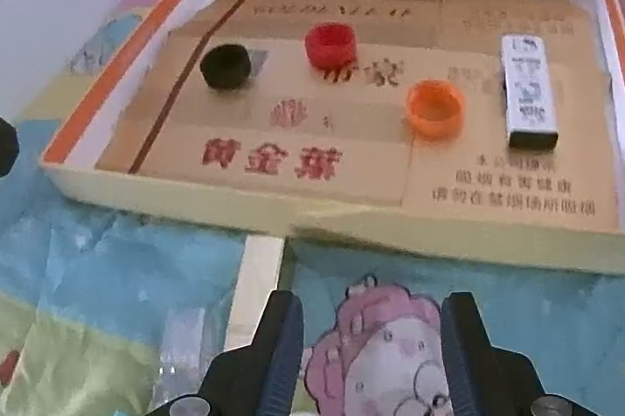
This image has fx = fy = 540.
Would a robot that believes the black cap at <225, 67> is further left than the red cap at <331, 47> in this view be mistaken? no
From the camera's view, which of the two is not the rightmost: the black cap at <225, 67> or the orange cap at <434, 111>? the black cap
